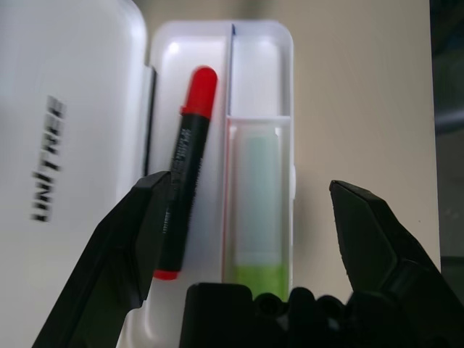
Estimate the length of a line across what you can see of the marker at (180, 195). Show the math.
True size ≈ 12.3 cm
Edges: (164, 279), (205, 67)
Size in pixels = √((205 - 164)² + (279 - 67)²) = 216 px
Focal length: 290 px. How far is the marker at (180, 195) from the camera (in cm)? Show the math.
Depth = focal length · true size / size in pixels = 290 · 12.3 / 216 = 16.5 cm
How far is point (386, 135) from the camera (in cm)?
16.7
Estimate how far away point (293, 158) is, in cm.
16.9
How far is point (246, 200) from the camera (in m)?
0.163
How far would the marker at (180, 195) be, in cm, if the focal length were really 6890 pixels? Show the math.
Depth = focal length · true size / size in pixels = 6890 · 12.3 / 216 = 392.3 cm
